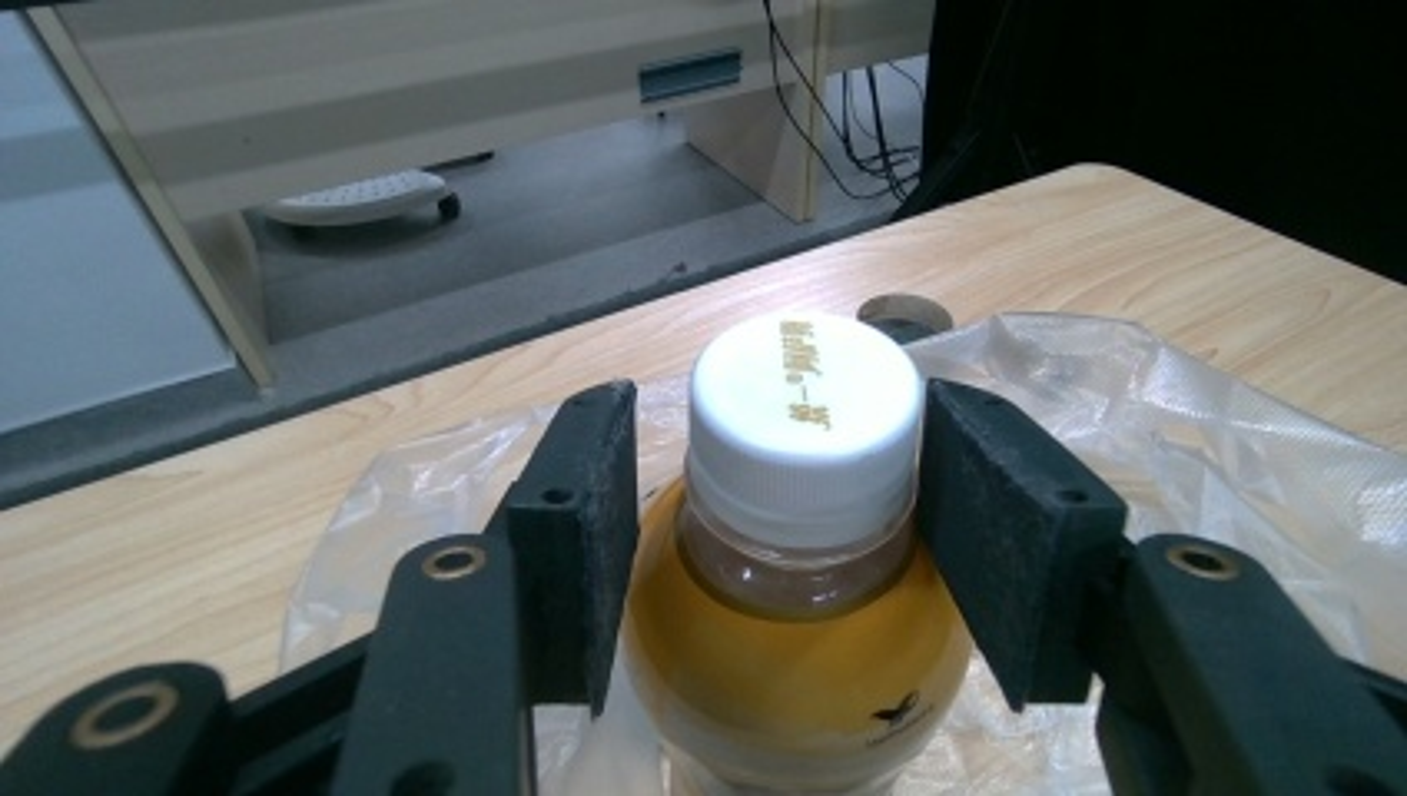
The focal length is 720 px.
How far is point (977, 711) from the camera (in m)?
0.216
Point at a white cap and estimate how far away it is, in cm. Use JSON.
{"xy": [808, 386], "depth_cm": 7.8}
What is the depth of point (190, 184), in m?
1.079
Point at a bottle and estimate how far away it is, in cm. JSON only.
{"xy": [798, 641], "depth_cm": 8.4}
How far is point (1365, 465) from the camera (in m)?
0.197
